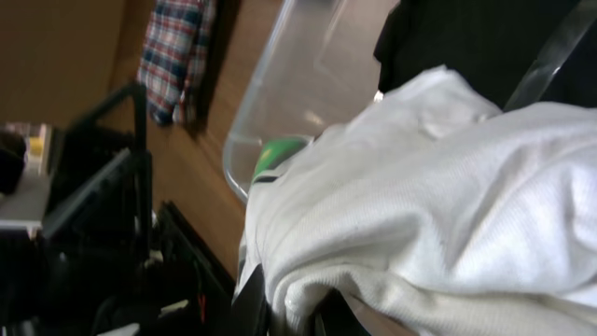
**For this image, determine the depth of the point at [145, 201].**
about 215 millimeters

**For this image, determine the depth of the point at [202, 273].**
about 415 millimeters

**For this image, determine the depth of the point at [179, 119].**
about 435 millimeters

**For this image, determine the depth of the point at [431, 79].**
about 189 millimeters

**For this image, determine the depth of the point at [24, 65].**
about 591 millimeters

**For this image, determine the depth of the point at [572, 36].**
about 157 millimeters

